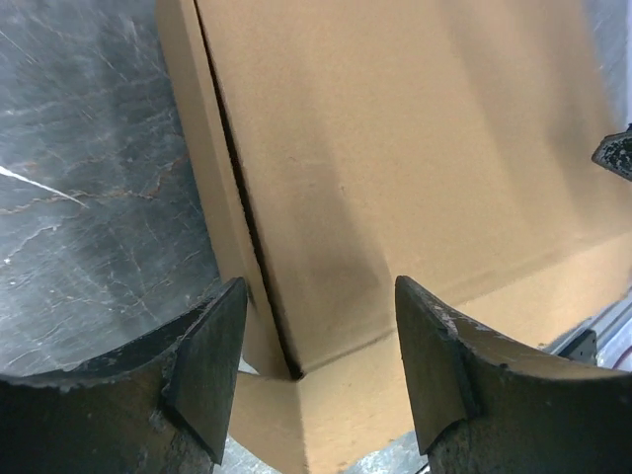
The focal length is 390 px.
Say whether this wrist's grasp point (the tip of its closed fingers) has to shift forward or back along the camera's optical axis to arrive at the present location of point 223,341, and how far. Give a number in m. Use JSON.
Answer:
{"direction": "back", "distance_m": 0.033}

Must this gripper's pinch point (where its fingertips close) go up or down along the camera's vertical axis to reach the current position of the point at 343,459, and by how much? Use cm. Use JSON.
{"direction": "down", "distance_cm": 7.0}

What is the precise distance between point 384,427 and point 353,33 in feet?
0.562

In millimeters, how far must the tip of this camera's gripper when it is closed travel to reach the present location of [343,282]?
11

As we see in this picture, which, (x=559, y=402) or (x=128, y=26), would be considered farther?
(x=128, y=26)

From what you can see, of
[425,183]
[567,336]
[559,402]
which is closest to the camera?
[559,402]

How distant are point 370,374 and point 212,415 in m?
0.070

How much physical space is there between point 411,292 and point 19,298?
0.171 meters

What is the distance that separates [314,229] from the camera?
0.147m

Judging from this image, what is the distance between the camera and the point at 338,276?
0.149 m

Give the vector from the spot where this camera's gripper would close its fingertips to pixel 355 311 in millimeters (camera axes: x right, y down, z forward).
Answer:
(16, 10, 1)

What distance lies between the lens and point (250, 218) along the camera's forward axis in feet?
0.450

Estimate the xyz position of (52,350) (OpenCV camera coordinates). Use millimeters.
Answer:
(-127, 54, 179)

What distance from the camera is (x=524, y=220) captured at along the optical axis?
206 millimetres

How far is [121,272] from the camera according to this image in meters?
0.194

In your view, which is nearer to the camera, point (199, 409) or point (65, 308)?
point (199, 409)

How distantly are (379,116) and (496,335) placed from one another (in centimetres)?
11.1

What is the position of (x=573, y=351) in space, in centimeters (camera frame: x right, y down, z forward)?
(33.1, 15.1, 50.2)

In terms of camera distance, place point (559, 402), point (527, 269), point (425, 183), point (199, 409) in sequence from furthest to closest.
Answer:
point (527, 269)
point (425, 183)
point (199, 409)
point (559, 402)

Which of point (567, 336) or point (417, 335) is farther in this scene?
point (567, 336)

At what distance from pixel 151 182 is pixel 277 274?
0.340 ft

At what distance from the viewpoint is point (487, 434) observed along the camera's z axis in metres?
0.067

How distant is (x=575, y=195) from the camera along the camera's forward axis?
0.756 ft

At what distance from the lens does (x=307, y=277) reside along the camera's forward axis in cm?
14.3

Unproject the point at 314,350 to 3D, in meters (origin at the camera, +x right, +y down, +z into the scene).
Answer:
(-0.003, 0.041, 0.139)

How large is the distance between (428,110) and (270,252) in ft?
0.350

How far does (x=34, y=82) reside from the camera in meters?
0.168
